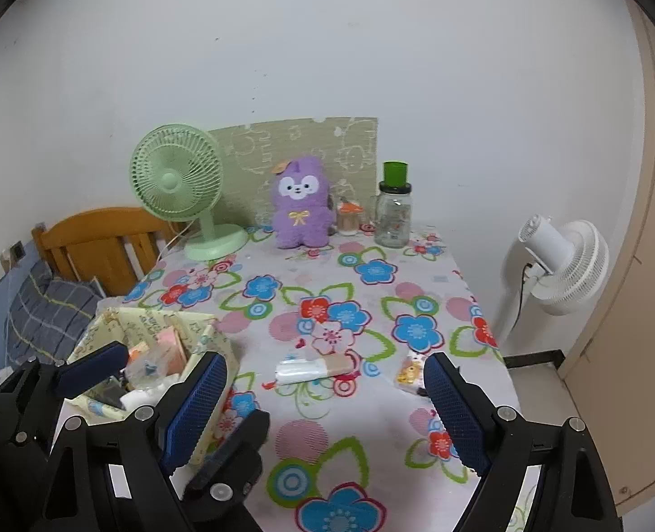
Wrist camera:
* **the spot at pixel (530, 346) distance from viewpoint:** 39.1 inches.
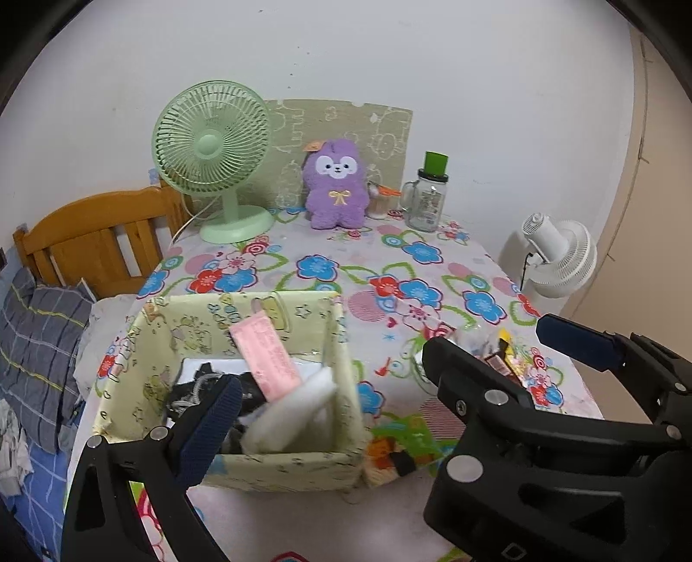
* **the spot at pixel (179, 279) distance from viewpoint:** 15.4 inches.
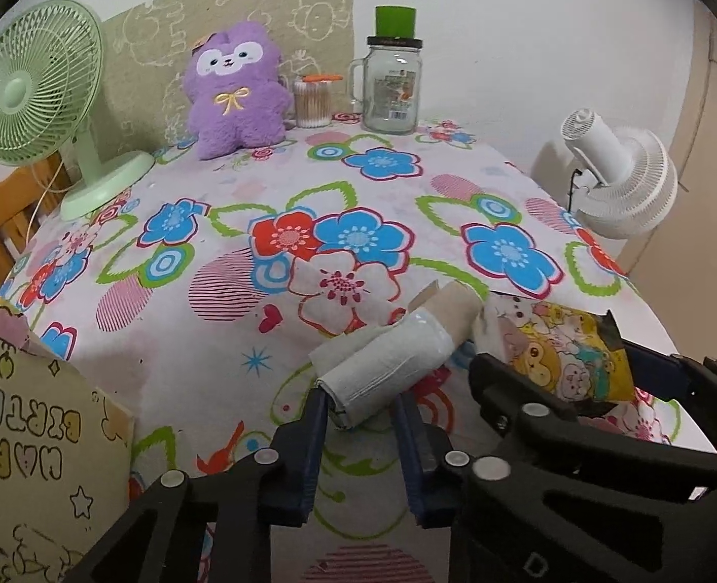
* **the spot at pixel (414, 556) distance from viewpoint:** 3.4 inches.
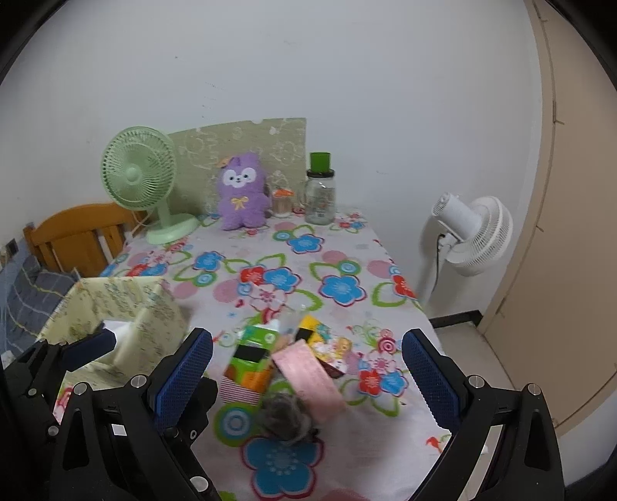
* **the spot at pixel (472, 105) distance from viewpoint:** 21.2 inches.
